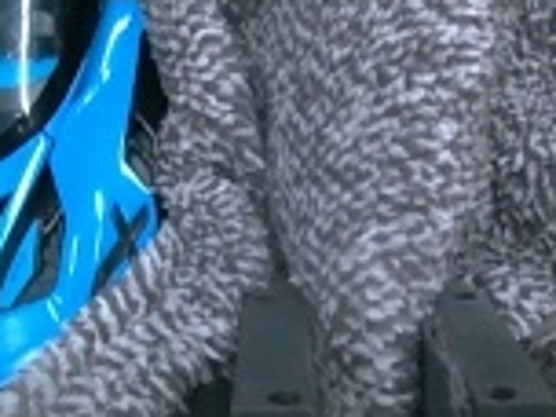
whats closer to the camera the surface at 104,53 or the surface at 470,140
surface at 470,140
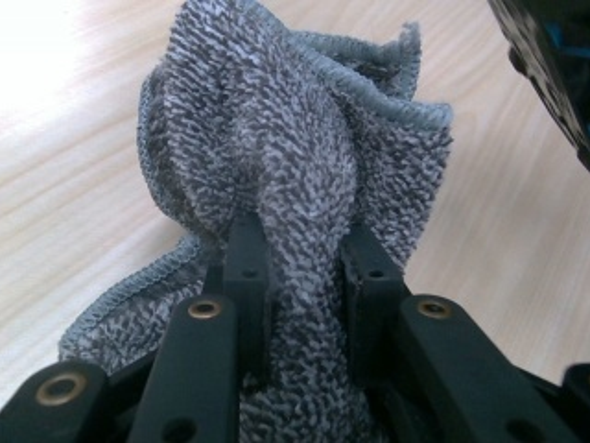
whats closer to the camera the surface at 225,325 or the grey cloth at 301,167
surface at 225,325
